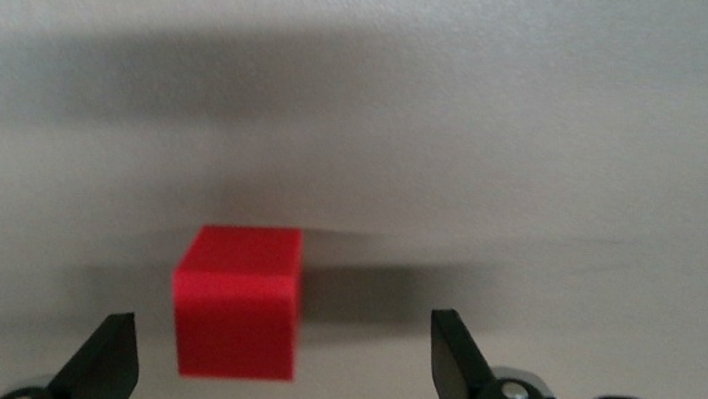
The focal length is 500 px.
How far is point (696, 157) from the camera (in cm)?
16.0
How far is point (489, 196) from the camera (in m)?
0.165
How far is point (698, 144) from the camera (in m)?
0.159
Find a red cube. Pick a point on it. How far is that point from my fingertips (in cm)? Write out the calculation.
Where the fingertips would meet: pixel (284, 320), depth ≈ 16.4 cm
Red cube: pixel (238, 303), depth ≈ 14.4 cm
Ahead = object depth − fingertip depth = 14.4 − 16.4 = -2.0 cm
Right of the fingertips ≈ -1.2 cm
Down from the fingertips ≈ -1.2 cm
Total distance = √(ahead² + right² + down²) = √((-2.0)² + (-1.2)² + (-1.2)²) = 2.6 cm
